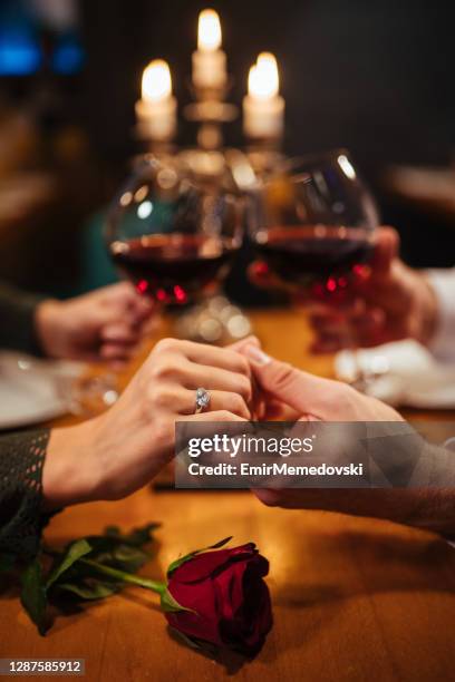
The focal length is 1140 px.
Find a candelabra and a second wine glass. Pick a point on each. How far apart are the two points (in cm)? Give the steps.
Candelabra: pixel (212, 140), depth ≈ 126.5 cm
Second wine glass: pixel (173, 233), depth ≈ 85.1 cm
Difference in the image plane ≈ 14.4 cm
Depth difference = 126.5 − 85.1 = 41.4 cm
Straight-line distance = √(difference in the image plane² + depth difference²) = √(14.4² + 41.4²) = 43.8 cm
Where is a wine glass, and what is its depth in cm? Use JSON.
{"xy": [315, 225], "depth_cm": 85.5}
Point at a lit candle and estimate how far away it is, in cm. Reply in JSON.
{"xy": [263, 100], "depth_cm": 118.4}
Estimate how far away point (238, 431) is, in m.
0.603
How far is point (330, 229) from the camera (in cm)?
84.5
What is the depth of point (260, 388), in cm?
64.1
